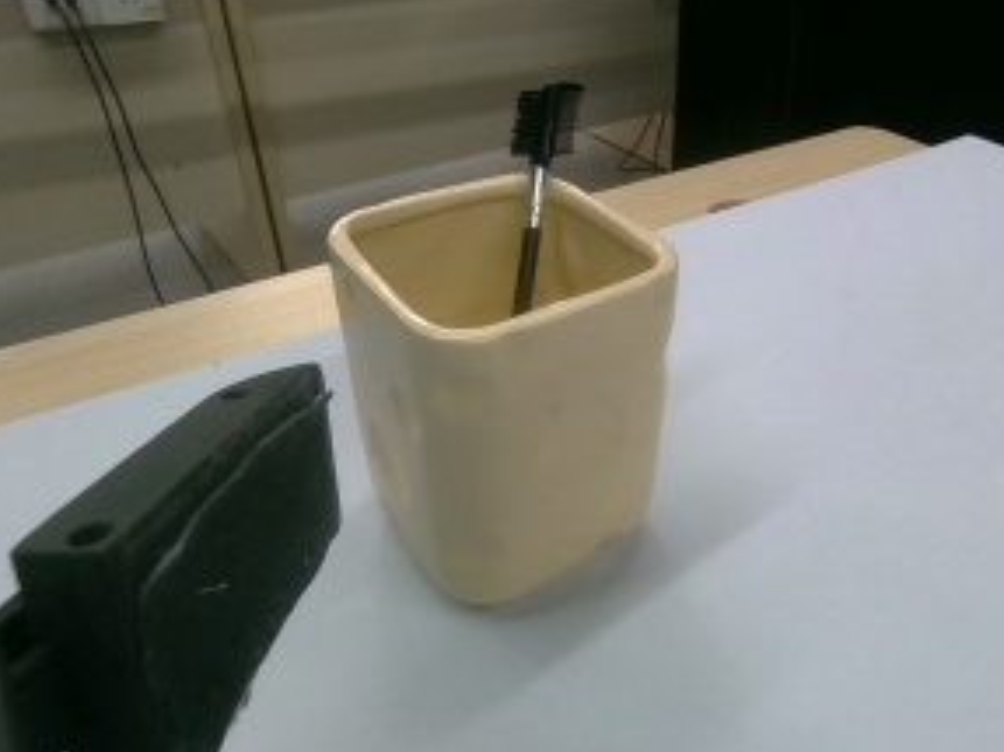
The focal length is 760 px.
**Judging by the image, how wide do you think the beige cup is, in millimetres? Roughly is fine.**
That'd be about 92 millimeters.

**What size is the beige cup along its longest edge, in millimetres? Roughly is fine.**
Probably 129 millimeters.

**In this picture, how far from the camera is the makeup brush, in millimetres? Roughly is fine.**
It's about 247 millimeters away.

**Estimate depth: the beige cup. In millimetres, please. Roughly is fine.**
About 191 millimeters.

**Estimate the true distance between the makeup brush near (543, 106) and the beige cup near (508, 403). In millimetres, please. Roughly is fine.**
I get 108 millimeters.

